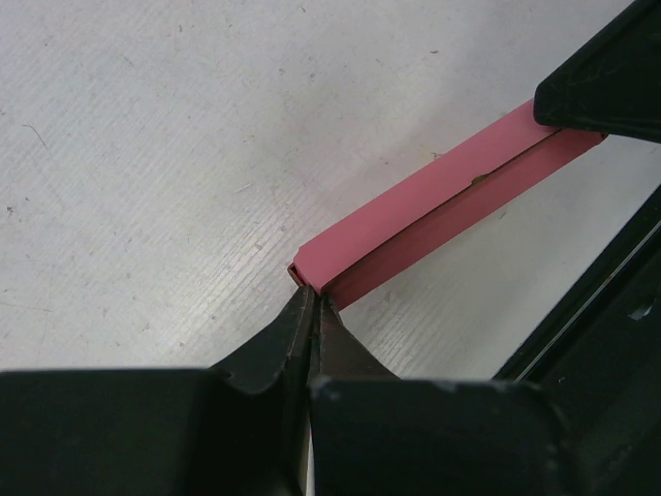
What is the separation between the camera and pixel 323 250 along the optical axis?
141 mm

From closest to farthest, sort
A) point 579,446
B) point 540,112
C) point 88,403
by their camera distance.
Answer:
1. point 88,403
2. point 540,112
3. point 579,446

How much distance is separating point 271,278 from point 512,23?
20.0 centimetres

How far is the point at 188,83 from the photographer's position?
0.757 feet

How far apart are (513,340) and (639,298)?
76mm

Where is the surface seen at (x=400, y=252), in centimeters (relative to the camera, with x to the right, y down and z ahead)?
(2.6, 0.0, 14.5)

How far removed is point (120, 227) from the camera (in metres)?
0.230

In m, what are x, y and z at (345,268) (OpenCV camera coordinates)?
(0.006, 0.005, 0.137)

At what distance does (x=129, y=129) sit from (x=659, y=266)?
31.1 cm

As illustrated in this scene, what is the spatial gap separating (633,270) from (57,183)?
333mm

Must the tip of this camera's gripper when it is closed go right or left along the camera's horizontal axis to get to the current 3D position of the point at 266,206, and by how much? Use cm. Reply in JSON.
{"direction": "left", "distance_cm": 3.0}

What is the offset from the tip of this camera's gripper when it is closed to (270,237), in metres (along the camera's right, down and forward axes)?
(-0.028, -0.026, 0.079)

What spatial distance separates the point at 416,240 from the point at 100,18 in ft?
0.743

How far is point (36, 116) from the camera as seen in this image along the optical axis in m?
0.231

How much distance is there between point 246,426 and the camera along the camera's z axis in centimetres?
4.7

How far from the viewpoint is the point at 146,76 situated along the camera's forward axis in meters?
0.231

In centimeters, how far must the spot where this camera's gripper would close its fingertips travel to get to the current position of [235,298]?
9.2

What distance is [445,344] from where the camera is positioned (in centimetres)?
22.7

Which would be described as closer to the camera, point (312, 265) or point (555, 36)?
point (312, 265)

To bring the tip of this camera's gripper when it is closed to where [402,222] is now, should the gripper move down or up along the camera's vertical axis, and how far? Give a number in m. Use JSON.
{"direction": "up", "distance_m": 0.027}

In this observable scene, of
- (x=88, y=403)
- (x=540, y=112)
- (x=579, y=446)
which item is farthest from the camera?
(x=579, y=446)

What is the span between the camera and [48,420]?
0.031 m

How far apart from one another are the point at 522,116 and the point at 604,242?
5.07 inches

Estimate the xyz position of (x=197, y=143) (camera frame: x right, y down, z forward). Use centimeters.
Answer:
(-7.4, -6.2, 23.0)

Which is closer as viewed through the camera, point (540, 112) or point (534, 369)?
point (540, 112)

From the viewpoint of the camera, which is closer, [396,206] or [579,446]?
[396,206]

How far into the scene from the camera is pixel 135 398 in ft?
0.105
